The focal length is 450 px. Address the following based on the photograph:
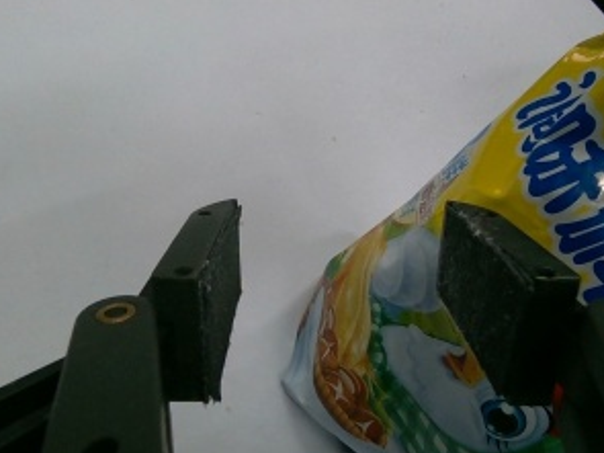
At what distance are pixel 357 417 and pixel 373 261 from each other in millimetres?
50

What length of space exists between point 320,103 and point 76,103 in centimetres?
12.8

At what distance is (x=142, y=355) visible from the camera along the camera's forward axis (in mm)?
62

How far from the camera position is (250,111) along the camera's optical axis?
0.232 m

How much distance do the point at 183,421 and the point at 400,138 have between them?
19.6cm

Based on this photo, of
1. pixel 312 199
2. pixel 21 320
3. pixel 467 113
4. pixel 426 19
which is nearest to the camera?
pixel 21 320

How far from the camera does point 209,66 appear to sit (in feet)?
0.769

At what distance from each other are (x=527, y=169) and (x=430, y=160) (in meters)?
0.169

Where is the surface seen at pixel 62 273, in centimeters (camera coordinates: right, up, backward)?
(-8.7, -1.7, -15.8)

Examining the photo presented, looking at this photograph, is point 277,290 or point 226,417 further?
point 277,290

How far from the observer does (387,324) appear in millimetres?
132

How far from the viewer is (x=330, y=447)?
6.63 inches

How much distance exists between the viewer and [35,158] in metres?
0.174

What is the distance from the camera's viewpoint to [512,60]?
14.78 inches

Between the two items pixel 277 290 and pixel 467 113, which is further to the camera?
pixel 467 113

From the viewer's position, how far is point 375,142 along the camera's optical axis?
260 millimetres

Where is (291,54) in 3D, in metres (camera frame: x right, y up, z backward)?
(-0.006, 0.103, -0.266)

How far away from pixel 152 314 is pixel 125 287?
10.2 centimetres

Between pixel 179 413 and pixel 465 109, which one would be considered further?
pixel 465 109

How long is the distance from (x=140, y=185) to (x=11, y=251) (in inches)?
2.12

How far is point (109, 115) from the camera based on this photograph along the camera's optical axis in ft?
0.646

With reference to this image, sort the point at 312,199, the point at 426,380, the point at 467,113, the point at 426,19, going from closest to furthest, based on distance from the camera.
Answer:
the point at 426,380
the point at 312,199
the point at 467,113
the point at 426,19

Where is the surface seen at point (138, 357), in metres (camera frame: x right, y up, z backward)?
(-0.023, -0.018, -0.061)
